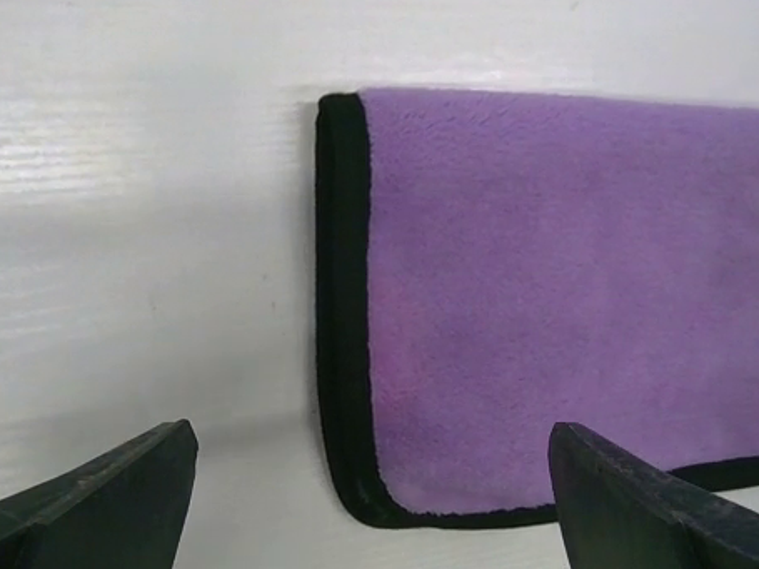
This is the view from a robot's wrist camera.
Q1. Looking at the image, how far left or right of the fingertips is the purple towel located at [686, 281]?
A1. 110 millimetres right or so.

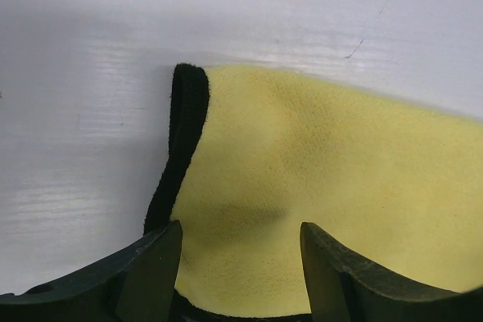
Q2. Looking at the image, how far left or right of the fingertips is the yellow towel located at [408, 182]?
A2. 95 millimetres right or so.

